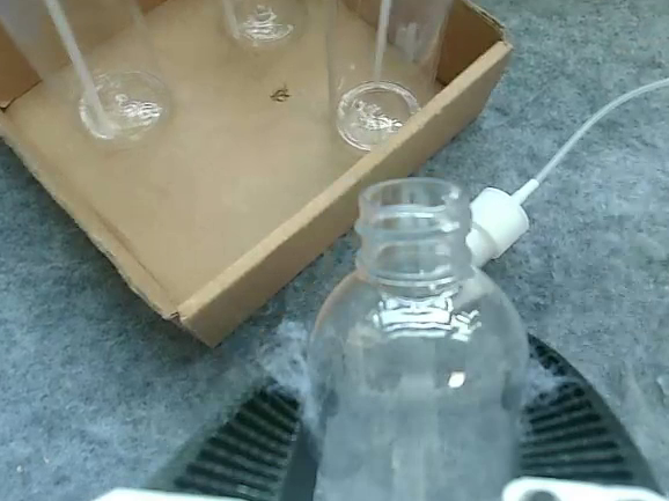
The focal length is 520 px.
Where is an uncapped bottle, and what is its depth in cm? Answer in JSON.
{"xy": [411, 332], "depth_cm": 9.0}
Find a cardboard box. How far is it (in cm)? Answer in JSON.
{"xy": [233, 218], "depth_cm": 21.1}
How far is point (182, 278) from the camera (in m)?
0.201
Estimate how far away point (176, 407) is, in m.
0.183
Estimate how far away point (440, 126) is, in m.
0.198
